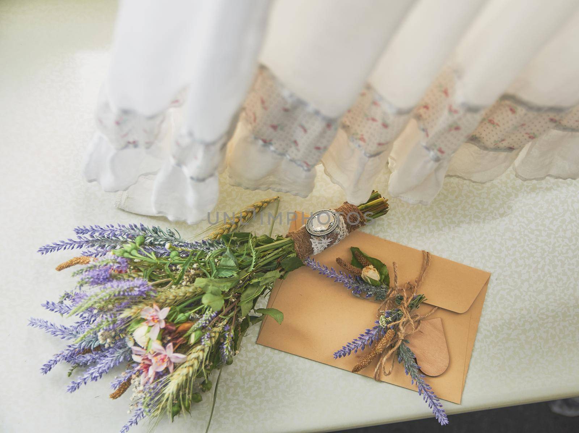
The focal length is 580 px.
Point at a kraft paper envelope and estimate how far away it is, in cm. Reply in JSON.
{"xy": [353, 314], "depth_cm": 56.1}
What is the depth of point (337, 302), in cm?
56.3
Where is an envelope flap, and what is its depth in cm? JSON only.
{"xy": [438, 277], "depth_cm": 57.9}
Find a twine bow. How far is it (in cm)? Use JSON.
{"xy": [397, 325], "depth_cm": 55.0}
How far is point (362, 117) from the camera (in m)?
0.455
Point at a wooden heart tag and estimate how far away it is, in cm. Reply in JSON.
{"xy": [430, 347], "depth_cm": 55.6}
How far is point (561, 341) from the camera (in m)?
0.582
